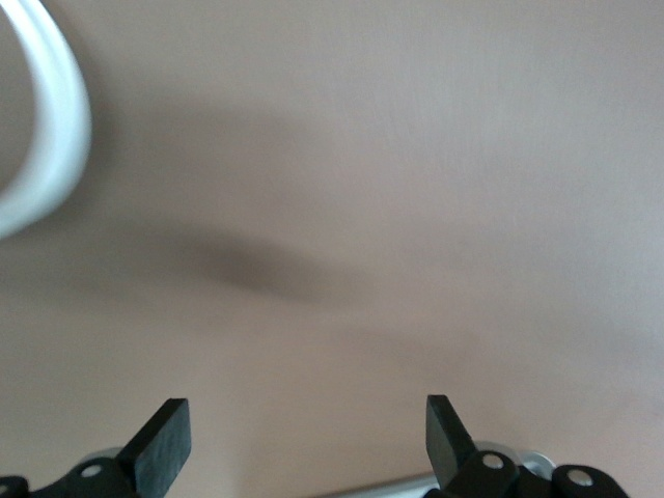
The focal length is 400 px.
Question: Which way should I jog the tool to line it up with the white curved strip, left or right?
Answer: left

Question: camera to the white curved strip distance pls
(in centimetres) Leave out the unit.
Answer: 21.5

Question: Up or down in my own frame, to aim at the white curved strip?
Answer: up

